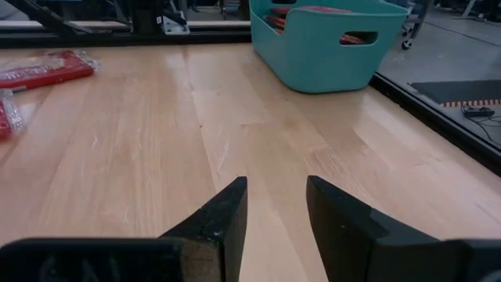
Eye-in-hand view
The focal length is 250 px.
1. If you were aiming the camera, would you swing it right or left to put the red popcorn packet at x=32, y=73 dead centre?
Left
2. To come at the red popcorn packet at x=32, y=73 from its side facing away from the gripper, should you approach it from its left or right, in the camera's view?
Left
